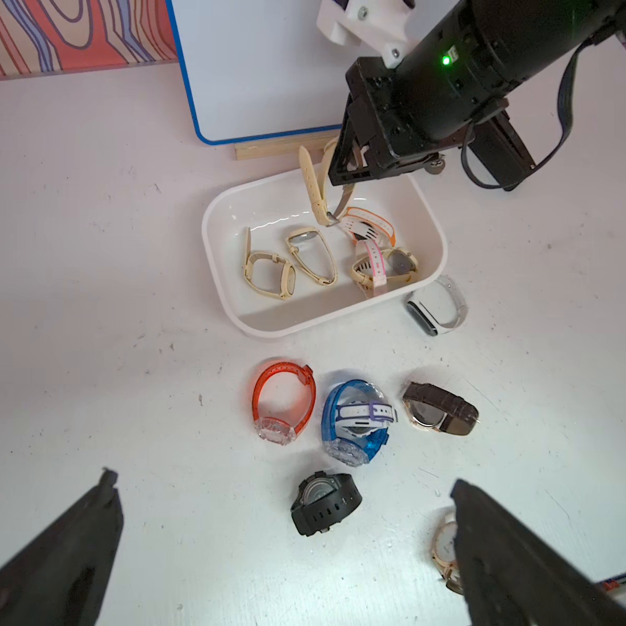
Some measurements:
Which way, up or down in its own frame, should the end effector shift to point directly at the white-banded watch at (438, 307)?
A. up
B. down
B
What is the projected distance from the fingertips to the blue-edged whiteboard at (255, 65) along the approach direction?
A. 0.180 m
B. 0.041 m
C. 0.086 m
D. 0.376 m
D
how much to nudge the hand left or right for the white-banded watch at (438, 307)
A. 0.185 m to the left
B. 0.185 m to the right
B
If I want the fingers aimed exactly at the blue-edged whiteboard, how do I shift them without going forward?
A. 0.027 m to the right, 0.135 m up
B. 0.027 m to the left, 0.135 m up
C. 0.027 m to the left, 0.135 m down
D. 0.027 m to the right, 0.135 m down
B
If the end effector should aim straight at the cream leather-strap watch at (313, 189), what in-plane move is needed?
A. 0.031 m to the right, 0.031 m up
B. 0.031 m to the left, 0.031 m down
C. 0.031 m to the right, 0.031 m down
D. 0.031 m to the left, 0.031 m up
A
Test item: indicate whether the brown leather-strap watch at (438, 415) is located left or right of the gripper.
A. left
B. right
B
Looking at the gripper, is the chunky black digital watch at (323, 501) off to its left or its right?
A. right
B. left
A
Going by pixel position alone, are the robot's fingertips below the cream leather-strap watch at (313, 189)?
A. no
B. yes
B
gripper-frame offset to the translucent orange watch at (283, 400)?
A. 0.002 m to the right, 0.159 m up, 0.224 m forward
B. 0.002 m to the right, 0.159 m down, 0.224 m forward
B
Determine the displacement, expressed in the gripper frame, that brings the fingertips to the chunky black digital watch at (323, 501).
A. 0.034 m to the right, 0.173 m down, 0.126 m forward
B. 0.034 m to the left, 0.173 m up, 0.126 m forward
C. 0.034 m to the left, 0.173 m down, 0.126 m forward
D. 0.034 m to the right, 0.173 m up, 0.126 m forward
A
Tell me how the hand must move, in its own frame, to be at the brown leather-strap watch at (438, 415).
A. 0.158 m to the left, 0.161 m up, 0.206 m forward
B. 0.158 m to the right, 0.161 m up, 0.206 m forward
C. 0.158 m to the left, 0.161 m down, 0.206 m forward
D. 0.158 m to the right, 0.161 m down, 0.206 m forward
D
